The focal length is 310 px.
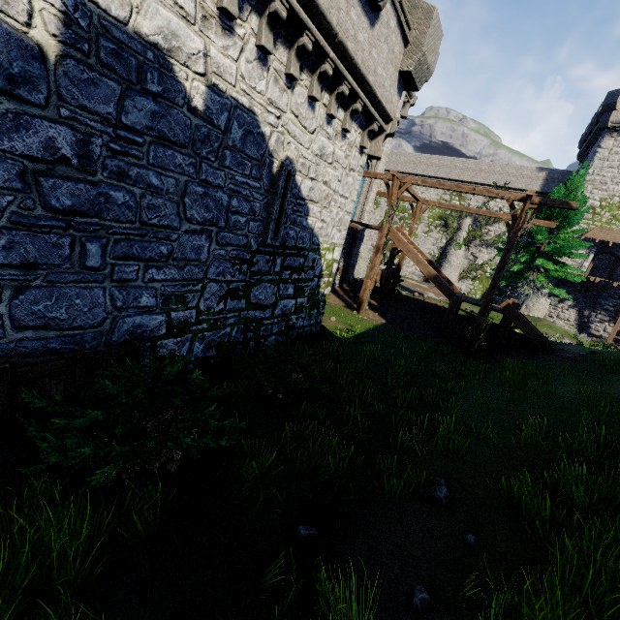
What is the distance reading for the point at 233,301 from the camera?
8.24 m

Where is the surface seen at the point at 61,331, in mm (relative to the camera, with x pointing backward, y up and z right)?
(-5039, -354, -4039)

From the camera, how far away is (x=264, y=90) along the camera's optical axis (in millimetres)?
6730

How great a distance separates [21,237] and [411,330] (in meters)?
16.6

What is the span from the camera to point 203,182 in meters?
6.27

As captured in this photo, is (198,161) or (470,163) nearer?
(198,161)

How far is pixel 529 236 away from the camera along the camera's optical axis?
21297 millimetres

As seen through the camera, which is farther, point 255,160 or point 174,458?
point 255,160

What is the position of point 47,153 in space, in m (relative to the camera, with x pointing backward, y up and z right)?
(-4.16, 2.10, -3.51)

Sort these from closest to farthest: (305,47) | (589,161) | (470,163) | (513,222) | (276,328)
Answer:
(305,47)
(276,328)
(513,222)
(589,161)
(470,163)

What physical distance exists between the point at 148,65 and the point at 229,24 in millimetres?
1901

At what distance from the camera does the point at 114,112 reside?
15.1 ft

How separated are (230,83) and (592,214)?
39787 millimetres

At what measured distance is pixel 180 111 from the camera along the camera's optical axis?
5.41 metres

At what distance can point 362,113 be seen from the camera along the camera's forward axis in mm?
10188

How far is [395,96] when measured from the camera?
35.8 feet

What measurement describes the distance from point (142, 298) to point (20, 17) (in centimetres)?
399

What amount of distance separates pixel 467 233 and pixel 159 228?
41497mm

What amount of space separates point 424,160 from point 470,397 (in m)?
40.1

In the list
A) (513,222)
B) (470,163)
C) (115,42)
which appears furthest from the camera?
(470,163)

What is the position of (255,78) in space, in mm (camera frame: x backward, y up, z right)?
(-6430, 4792, -1135)

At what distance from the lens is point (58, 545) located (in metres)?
3.22

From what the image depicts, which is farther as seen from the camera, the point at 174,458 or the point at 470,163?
the point at 470,163
